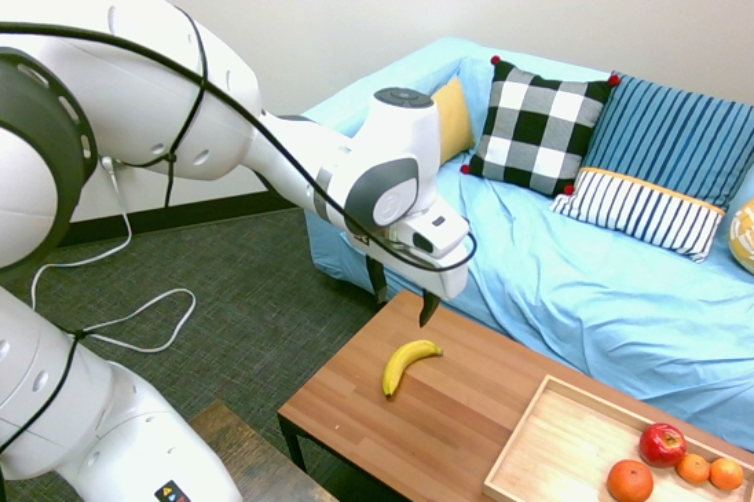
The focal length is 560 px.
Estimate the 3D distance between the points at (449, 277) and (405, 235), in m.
0.080
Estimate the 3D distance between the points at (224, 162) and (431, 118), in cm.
30.5
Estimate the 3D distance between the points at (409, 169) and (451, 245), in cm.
12.8
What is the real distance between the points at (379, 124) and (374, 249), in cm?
23.1
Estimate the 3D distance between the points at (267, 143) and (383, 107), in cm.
23.7
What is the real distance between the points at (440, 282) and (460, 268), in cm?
3.4
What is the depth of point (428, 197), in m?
0.696
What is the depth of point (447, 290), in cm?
75.6
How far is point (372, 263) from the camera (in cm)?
85.6
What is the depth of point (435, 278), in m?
0.761
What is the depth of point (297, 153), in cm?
62.8
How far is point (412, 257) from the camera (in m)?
0.771
